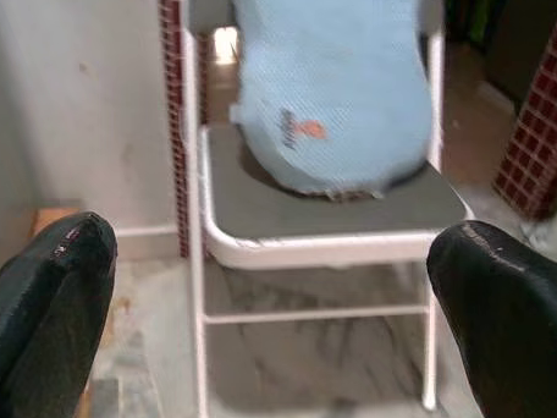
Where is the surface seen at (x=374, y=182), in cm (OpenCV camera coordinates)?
(13.2, -3.7, 70.5)

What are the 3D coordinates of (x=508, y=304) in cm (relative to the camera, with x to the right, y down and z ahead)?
(3.5, 1.5, 7.9)

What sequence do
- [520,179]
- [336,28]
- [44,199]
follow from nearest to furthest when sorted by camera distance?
[336,28], [44,199], [520,179]

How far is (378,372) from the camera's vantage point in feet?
3.19

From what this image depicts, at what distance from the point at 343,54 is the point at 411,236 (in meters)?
0.27

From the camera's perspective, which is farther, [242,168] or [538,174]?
[538,174]

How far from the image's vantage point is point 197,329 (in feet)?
2.71

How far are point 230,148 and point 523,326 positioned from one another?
30.00 inches

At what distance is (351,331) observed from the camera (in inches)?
40.98

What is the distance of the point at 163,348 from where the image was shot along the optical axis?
96.8 centimetres

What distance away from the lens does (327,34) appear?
69.8cm

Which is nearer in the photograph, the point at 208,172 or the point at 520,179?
the point at 208,172

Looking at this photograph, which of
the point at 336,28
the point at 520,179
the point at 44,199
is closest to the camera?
the point at 336,28

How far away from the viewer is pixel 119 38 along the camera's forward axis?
868 mm

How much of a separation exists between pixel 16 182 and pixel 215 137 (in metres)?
0.36

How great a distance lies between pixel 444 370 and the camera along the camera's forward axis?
989mm

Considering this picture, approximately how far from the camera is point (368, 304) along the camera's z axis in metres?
1.10

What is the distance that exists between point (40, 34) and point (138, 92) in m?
0.19

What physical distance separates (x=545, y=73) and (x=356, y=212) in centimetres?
88.2

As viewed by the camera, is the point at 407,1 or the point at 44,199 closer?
the point at 407,1

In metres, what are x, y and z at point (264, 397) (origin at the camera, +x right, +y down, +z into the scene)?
(-0.027, 0.345, 0.907)

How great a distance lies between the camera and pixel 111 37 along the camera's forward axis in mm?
863
